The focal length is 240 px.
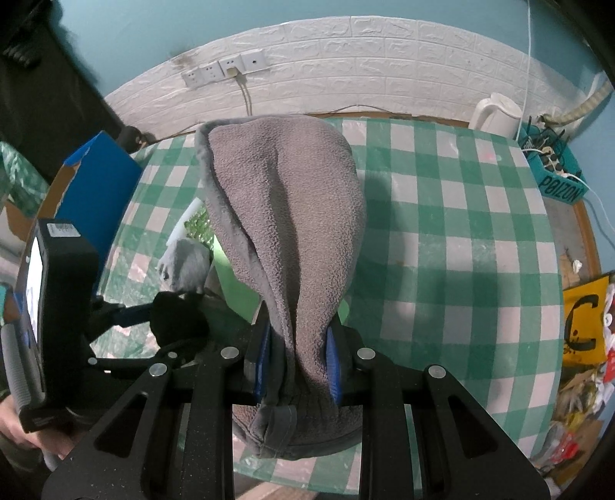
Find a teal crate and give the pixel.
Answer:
(552, 178)

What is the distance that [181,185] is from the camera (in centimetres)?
29.0

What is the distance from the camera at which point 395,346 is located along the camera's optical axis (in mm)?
179

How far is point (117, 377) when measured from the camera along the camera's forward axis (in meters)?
0.085

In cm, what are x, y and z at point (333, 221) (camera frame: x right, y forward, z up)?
(1.6, 10.5, 1.2)

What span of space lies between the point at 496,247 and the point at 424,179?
0.362 feet

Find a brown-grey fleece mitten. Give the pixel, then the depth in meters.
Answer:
(285, 215), 0.108 meters

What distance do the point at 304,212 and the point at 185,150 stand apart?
295 millimetres

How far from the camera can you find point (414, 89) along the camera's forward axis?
1.939 ft

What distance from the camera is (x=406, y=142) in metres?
0.242

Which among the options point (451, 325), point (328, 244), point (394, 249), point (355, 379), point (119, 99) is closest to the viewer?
point (355, 379)

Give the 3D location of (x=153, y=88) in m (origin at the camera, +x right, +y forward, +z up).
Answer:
(-0.593, 0.674, 0.661)

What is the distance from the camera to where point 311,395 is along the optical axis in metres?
0.101

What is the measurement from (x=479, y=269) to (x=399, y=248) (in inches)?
3.47

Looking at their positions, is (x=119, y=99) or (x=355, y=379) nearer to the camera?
(x=355, y=379)

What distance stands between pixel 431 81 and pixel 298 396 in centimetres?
87.4

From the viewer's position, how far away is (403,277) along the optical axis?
0.202 m

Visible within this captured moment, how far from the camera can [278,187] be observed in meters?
0.108

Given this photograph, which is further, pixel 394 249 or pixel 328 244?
pixel 394 249

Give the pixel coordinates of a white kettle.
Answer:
(496, 114)

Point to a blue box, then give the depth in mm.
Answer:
(100, 185), 252 mm
